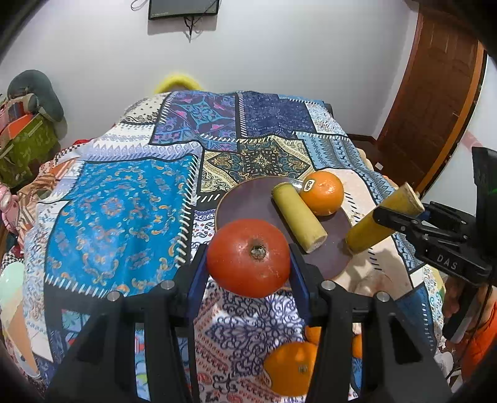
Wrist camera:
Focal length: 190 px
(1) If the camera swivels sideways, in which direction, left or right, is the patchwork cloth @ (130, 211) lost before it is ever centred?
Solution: Right
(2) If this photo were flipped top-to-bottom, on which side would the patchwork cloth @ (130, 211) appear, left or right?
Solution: Left
